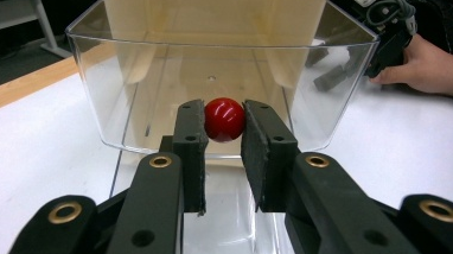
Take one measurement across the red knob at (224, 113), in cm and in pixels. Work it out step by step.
Physical size ≈ 2.0 cm
Opposite edges: (224, 97), (224, 141)
Size in the image = 141 − 97 = 44 px
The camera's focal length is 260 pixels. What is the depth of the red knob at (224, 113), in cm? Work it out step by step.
Depth = focal length × physical size / size in the image = 260 × 2.0 / 44 = 11.8 cm
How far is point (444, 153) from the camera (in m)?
0.290
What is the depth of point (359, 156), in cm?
28.3
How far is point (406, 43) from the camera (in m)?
0.332
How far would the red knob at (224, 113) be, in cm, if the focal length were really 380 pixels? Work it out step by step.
Depth = focal length × physical size / size in the image = 380 × 2.0 / 44 = 17.3 cm
